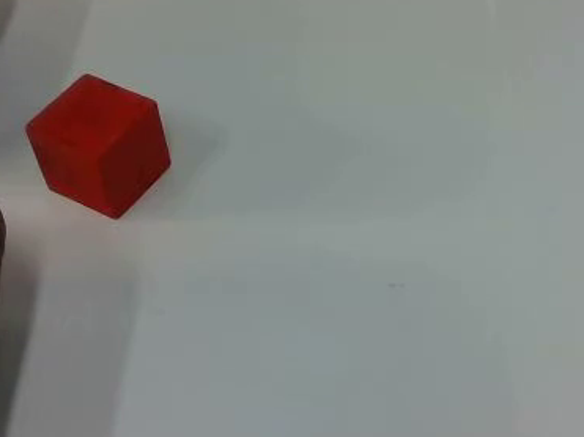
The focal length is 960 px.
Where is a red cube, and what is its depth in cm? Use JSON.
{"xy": [99, 145], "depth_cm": 49.5}
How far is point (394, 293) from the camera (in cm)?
48.6
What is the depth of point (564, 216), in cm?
51.6
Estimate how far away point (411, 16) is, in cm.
63.4
